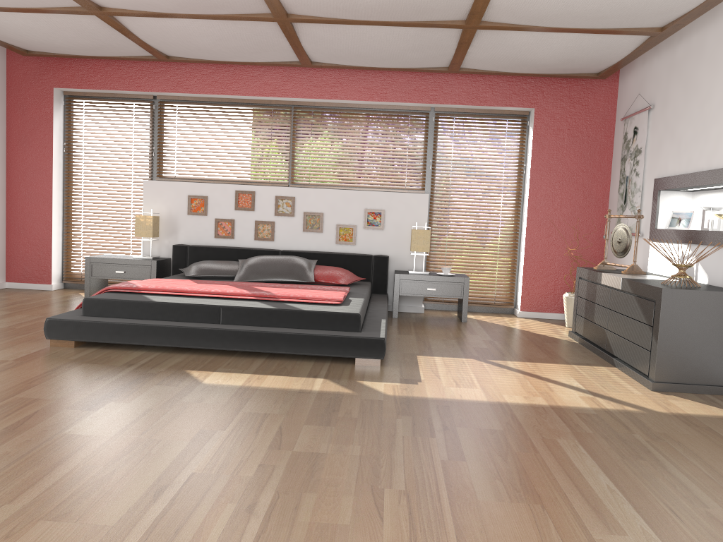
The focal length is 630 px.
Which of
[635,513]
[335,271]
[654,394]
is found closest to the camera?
[635,513]

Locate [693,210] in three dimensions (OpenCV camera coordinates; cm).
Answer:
(266, -48, 501)

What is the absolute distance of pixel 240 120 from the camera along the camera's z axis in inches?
257

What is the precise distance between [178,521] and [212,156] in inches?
205

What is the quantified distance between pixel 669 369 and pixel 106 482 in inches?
122

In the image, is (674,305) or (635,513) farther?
(674,305)

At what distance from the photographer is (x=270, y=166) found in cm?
664

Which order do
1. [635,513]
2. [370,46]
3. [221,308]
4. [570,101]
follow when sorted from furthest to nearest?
1. [570,101]
2. [370,46]
3. [221,308]
4. [635,513]

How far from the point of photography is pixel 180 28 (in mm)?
4952

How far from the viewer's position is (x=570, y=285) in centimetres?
635

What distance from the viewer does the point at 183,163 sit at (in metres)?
6.63

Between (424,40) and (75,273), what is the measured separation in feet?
14.5

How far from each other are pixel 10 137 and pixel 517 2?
5.28 meters

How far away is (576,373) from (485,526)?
233cm

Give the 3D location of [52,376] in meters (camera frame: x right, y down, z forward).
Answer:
(-1.65, 0.56, 3.34)

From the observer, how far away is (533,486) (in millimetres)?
2238

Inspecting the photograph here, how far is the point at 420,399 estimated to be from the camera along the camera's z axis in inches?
129

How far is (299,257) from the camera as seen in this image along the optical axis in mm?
5728

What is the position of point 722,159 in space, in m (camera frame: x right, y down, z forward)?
(2.38, -0.74, 4.13)

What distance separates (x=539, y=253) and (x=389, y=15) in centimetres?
299

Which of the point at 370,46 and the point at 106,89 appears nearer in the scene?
the point at 370,46

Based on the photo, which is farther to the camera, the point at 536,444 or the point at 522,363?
the point at 522,363

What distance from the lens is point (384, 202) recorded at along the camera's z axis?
20.6 feet
